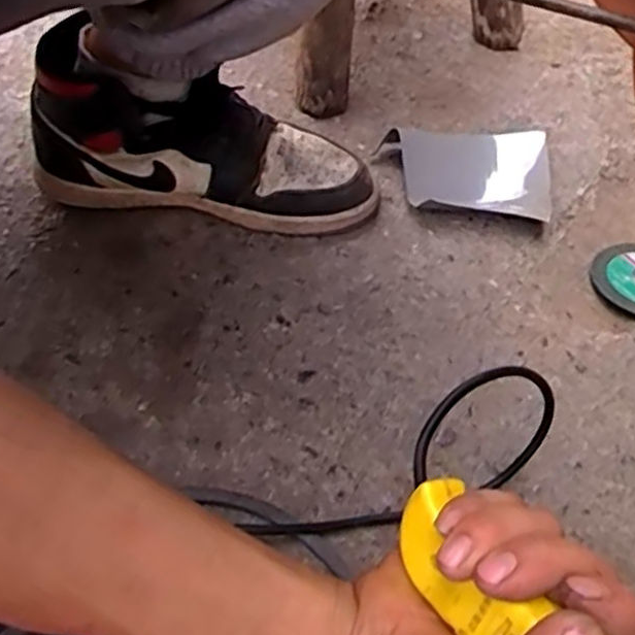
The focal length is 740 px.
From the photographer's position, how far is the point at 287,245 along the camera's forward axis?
572 millimetres

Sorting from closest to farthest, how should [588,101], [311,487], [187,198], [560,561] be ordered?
[560,561] < [311,487] < [187,198] < [588,101]

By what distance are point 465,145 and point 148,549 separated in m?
0.441

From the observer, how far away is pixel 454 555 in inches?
10.43

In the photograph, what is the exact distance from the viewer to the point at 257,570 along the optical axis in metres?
0.296

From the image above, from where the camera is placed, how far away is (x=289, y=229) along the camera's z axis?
0.566 m

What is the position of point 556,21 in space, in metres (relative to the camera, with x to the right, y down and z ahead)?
(0.258, -0.321, 0.805)

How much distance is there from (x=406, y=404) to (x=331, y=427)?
5.3cm

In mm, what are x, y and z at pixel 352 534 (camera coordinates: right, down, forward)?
(20, 127, 433)

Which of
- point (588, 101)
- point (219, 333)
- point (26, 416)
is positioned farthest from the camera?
point (588, 101)

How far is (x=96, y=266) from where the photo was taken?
558mm

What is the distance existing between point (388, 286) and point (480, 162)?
13.8 cm

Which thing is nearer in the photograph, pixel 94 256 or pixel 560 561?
pixel 560 561

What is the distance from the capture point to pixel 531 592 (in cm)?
24.9

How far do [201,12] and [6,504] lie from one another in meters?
0.271

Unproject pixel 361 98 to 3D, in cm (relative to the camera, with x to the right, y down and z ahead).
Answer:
(4.1, -20.4, 69.1)

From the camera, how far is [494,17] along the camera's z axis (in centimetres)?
70.7

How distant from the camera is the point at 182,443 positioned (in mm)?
467

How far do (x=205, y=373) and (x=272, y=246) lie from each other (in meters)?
0.123

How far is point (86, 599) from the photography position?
27.0 centimetres

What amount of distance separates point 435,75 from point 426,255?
0.235 metres

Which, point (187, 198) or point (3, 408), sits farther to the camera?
point (187, 198)

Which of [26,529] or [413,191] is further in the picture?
[413,191]
